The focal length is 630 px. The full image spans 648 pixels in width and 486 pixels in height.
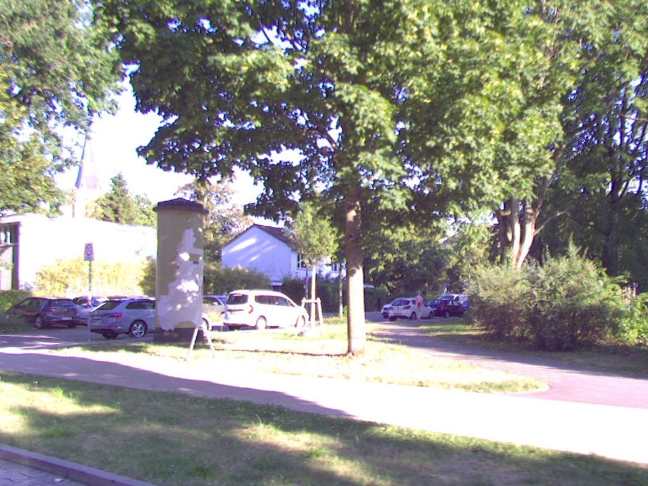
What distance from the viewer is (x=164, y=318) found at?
1931cm

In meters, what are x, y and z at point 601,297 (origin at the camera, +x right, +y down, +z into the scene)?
(6.49, 1.22, 14.00)

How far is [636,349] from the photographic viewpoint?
44.5 feet

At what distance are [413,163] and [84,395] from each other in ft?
19.4

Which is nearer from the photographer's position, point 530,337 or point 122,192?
point 530,337

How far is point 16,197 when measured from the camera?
1134 inches

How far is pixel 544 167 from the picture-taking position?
10.1 m

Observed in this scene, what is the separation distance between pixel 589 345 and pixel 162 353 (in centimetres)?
1062

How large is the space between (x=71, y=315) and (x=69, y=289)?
7.11 m

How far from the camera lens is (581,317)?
1442 cm

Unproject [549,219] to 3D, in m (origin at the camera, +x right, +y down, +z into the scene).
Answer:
(11.67, -1.21, 31.35)

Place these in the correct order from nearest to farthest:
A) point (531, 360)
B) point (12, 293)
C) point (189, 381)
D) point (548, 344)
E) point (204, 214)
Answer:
1. point (189, 381)
2. point (531, 360)
3. point (548, 344)
4. point (204, 214)
5. point (12, 293)

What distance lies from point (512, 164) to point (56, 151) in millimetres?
35970

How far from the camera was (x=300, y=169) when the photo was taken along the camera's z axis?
564 inches

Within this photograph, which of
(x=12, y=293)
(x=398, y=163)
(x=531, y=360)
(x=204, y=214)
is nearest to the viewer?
(x=398, y=163)

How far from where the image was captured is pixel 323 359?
1301 cm

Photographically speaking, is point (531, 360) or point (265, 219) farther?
point (265, 219)

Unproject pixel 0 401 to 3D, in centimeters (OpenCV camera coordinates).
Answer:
(-460, 222, 943)

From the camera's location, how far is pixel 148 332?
23498 mm

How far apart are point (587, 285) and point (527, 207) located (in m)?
17.3

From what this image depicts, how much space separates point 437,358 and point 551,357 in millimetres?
2628

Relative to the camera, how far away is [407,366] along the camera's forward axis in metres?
12.0

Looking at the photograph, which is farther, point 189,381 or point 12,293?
point 12,293
